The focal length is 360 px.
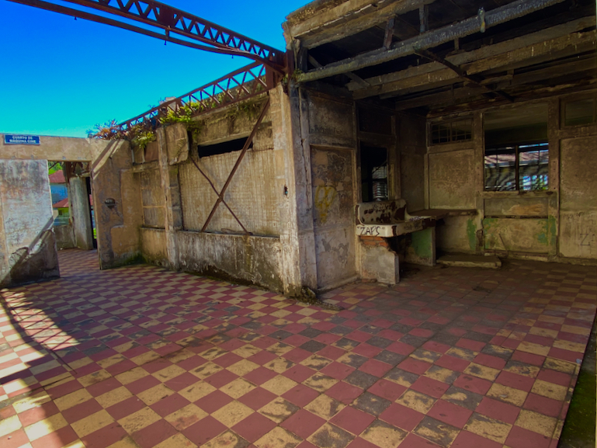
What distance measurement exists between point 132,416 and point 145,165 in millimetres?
8095

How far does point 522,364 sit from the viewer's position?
12.4 ft

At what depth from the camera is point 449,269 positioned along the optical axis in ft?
25.8

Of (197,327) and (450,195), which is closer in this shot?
(197,327)

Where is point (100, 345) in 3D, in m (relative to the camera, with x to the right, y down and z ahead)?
(-2.67, 1.64, 4.77)

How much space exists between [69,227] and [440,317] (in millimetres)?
15504

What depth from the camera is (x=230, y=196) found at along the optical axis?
7.78m

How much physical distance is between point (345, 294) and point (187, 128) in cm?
533

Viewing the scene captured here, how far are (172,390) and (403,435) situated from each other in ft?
7.31

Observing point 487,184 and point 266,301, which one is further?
point 487,184

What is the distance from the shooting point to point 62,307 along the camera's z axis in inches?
259

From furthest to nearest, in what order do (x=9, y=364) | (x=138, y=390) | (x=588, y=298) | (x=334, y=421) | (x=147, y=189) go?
(x=147, y=189) > (x=588, y=298) > (x=9, y=364) > (x=138, y=390) > (x=334, y=421)

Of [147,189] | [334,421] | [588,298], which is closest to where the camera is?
[334,421]

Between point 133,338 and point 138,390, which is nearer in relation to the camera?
point 138,390

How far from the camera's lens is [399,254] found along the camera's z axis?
26.9 ft

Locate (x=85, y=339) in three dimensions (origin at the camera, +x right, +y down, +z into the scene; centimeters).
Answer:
(-303, 163, 501)

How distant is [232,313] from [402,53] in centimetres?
456

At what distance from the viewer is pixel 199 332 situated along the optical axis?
5.05 m

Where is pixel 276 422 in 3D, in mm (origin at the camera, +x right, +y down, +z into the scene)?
(-187, 1670, 3007)

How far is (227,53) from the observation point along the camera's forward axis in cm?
512

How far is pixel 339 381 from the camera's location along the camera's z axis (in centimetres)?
358

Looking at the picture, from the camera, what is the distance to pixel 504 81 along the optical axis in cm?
697

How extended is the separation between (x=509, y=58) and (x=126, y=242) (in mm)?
10004
